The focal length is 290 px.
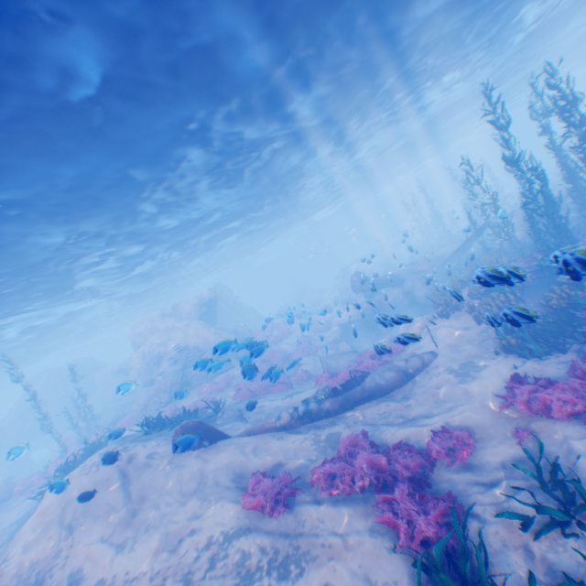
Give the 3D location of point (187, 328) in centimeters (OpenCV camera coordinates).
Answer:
(-945, 315, 2619)

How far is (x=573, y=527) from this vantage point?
455cm

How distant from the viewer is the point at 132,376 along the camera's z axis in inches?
1178

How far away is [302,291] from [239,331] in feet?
76.5

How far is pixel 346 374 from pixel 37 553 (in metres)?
11.4

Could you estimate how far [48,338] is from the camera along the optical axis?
109 feet

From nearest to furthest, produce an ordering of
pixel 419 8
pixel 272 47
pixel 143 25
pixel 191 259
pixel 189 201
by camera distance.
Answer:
pixel 143 25 < pixel 272 47 < pixel 419 8 < pixel 189 201 < pixel 191 259

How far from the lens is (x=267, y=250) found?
184 feet

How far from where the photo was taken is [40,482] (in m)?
17.7

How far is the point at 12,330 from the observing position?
2436 centimetres

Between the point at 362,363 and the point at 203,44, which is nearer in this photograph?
the point at 203,44

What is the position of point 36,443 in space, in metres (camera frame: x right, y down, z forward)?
(-31.12, 18.25, 35.50)

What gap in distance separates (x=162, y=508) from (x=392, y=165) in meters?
42.6

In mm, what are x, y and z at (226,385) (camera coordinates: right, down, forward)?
(-4287, 5943, 18922)

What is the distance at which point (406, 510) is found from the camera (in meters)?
5.80

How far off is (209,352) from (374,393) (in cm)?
1418

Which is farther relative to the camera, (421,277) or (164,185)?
(421,277)

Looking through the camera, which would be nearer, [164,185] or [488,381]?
[488,381]

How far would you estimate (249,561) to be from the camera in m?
6.10

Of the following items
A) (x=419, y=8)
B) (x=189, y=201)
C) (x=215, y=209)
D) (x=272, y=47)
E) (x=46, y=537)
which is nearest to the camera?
(x=46, y=537)

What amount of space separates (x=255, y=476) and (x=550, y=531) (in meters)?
6.07

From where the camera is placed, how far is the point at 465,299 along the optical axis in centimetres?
1459

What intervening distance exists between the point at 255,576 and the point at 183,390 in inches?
271
